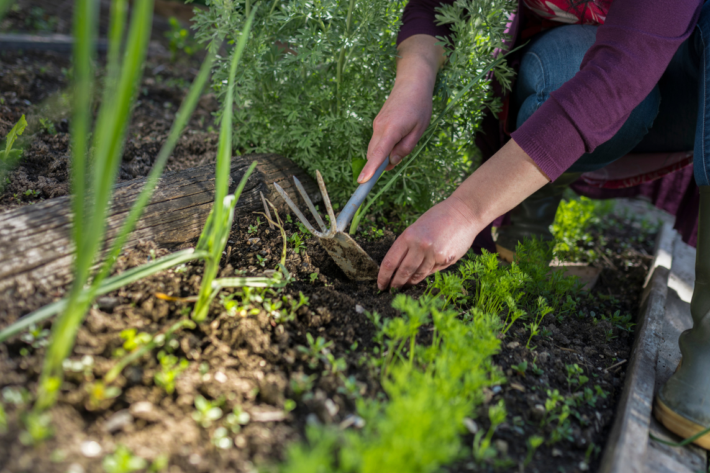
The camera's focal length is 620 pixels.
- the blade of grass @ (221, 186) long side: 329 millimeters
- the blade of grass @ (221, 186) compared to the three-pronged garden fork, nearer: the blade of grass
